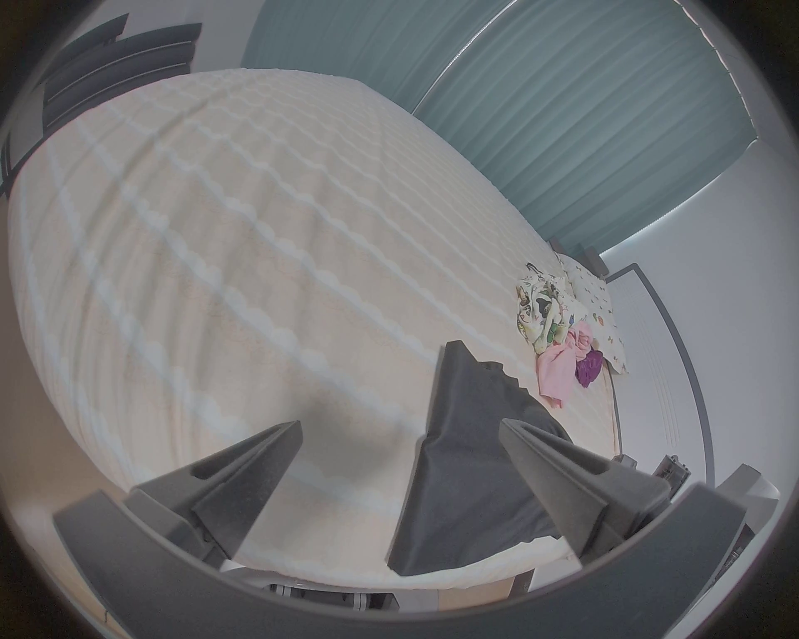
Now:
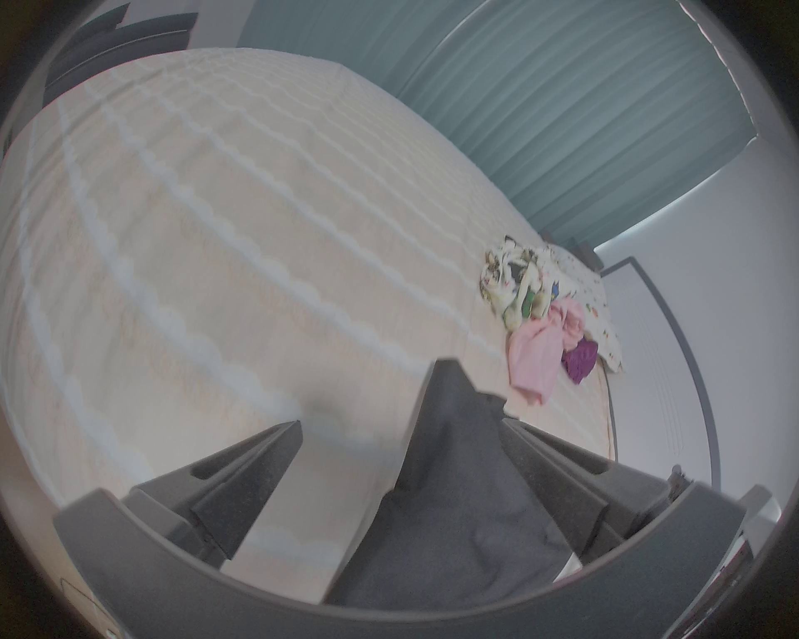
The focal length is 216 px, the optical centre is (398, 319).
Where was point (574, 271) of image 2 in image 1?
[582, 282]
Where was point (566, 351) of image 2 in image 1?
[577, 363]
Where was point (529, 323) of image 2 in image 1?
[552, 347]
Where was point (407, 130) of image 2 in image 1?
[438, 162]
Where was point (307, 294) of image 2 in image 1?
[435, 354]
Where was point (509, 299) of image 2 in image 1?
[539, 331]
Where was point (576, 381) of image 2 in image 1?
[585, 385]
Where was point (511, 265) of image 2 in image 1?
[538, 300]
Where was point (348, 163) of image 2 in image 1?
[420, 224]
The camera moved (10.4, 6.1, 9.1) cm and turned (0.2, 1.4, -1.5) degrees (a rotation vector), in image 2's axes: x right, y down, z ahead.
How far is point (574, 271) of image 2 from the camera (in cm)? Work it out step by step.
In image 1: (582, 282)
Lens distortion: too large to triangulate
Estimated depth ≈ 86.2 cm
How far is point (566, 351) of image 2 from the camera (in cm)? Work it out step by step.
In image 1: (577, 363)
Lens distortion: too large to triangulate
Estimated depth ≈ 42.6 cm
